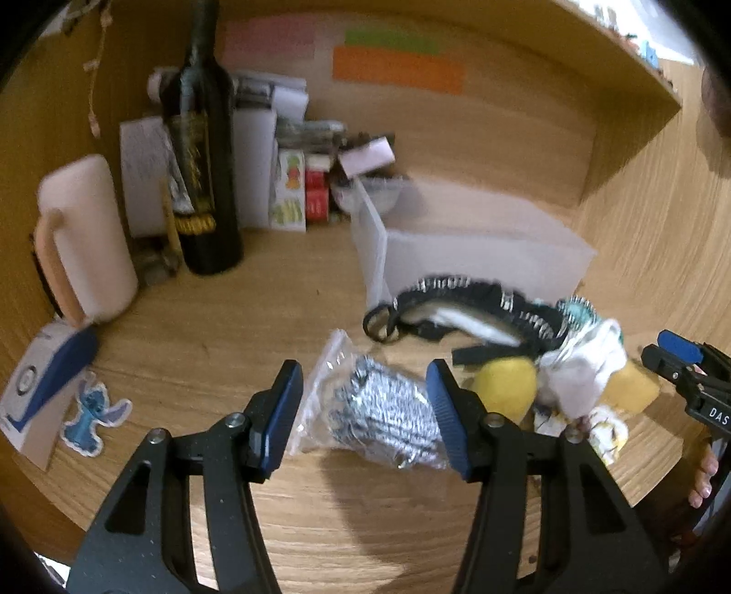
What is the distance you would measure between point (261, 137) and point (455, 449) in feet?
1.06

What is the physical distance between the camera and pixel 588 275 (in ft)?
1.11

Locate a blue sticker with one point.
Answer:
(93, 413)

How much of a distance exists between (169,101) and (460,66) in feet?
1.31

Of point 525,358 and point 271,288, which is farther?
point 271,288

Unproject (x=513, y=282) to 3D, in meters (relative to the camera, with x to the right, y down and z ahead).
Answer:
(0.139, -0.013, 0.237)

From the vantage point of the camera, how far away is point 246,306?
227mm

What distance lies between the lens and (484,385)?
0.449 feet

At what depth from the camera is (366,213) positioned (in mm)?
235

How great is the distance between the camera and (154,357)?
0.549 feet

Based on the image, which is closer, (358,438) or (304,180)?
(358,438)

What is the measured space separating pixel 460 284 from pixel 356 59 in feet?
1.22

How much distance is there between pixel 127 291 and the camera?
0.650ft

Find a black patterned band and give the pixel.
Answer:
(465, 305)

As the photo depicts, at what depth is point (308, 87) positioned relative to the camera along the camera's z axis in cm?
32.7

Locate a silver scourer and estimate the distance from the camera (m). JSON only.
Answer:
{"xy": [384, 411], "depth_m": 0.128}

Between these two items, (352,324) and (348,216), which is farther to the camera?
(348,216)

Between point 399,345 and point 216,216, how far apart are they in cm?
19.9

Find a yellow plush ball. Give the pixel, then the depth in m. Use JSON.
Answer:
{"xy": [502, 388], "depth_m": 0.129}

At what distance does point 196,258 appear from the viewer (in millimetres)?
243

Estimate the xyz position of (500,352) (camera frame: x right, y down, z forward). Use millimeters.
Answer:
(77, 32, 145)

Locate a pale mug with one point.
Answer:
(82, 242)

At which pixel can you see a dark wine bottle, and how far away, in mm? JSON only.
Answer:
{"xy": [205, 151], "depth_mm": 187}
